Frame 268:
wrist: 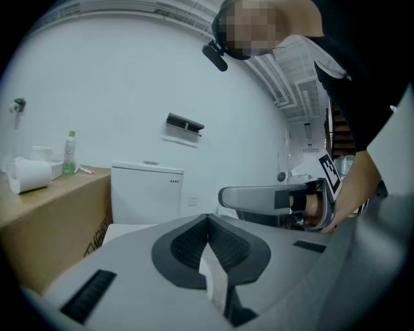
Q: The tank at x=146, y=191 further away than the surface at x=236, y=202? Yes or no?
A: Yes.
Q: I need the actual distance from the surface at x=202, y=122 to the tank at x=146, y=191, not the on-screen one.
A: 71.3cm.
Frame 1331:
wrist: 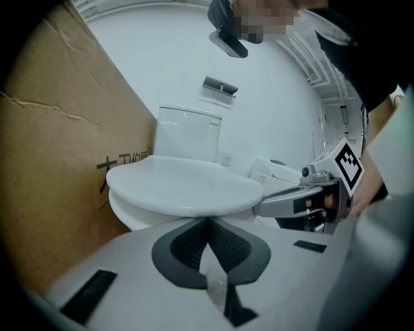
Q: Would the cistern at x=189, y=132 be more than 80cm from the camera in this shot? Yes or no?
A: No.
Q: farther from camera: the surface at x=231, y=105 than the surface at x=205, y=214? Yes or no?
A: Yes.
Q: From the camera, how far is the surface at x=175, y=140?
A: 48.4cm.
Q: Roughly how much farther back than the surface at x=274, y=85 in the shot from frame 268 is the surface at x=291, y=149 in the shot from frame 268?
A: 92.5cm.
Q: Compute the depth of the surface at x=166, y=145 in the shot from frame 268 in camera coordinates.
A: 68.7cm.
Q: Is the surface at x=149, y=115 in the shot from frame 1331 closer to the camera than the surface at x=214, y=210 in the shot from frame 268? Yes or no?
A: Yes.
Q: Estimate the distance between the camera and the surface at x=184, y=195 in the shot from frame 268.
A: 77.6cm.
